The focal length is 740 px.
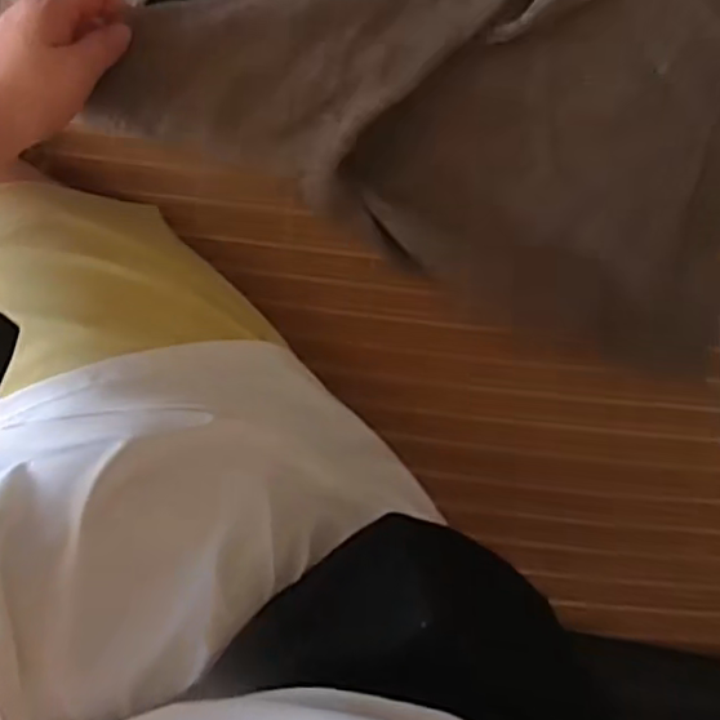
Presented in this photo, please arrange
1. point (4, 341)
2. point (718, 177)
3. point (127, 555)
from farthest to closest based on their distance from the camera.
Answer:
point (718, 177) → point (127, 555) → point (4, 341)

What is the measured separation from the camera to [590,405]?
1.742 ft

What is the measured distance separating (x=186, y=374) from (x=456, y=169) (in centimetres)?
22.1

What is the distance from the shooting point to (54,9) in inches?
13.13

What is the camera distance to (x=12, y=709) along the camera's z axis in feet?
0.944

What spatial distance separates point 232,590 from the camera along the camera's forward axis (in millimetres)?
326

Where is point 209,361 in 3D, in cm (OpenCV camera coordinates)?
(-8.2, -0.1, 40.0)

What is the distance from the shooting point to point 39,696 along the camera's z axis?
289 mm

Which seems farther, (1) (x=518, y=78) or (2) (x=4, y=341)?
(1) (x=518, y=78)

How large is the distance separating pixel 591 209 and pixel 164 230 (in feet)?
0.927

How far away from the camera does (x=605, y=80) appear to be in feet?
1.589

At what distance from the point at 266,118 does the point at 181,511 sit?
0.219 meters

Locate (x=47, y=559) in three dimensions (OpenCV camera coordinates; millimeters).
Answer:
(-133, 81, 323)

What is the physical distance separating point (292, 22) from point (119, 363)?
0.215 meters

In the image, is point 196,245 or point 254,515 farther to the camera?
point 196,245

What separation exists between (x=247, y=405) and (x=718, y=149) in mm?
355

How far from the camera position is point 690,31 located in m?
0.485

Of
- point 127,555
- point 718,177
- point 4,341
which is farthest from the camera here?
point 718,177

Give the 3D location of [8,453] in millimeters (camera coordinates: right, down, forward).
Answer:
(-180, 46, 378)

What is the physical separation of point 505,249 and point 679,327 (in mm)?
122

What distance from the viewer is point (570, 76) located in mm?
479

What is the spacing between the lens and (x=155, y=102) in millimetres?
391

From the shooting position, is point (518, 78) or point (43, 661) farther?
point (518, 78)
